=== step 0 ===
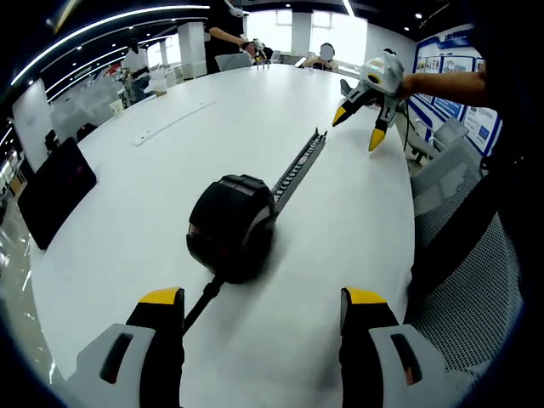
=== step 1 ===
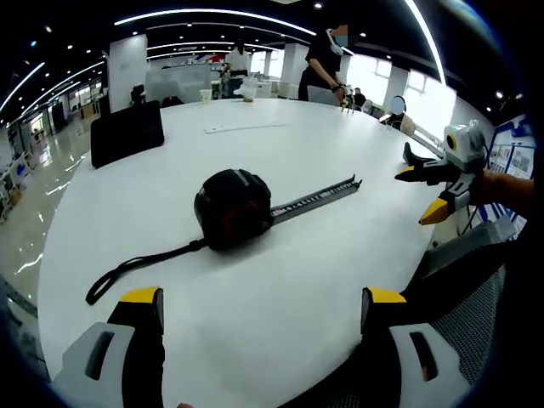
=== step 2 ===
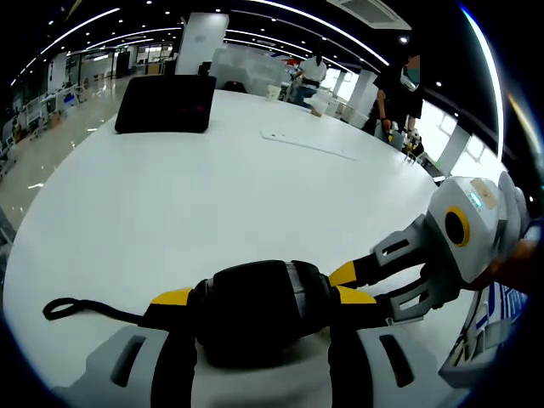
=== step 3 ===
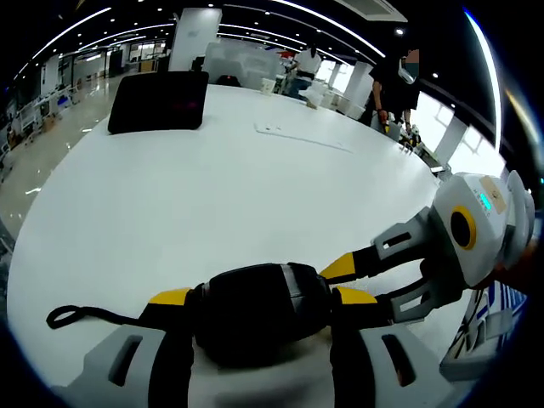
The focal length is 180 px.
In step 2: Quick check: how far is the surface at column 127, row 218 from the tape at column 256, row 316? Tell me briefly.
I get 192 millimetres.
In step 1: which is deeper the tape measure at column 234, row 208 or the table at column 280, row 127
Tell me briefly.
The more distant is the table.
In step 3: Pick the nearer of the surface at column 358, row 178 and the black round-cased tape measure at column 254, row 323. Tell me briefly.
Pretty sure it's the black round-cased tape measure at column 254, row 323.
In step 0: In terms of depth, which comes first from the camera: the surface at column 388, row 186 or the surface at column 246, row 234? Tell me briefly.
The surface at column 246, row 234 is nearer.
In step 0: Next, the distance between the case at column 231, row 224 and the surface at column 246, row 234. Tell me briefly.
Estimated: 13 millimetres.
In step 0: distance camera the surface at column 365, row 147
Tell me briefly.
Approximately 342 millimetres.
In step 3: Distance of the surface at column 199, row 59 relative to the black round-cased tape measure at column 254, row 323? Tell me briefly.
Straight line: 4411 millimetres.
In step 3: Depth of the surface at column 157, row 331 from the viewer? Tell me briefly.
The camera is 55 millimetres from the surface at column 157, row 331.
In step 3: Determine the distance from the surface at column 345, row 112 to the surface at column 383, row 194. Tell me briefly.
approx 5486 millimetres
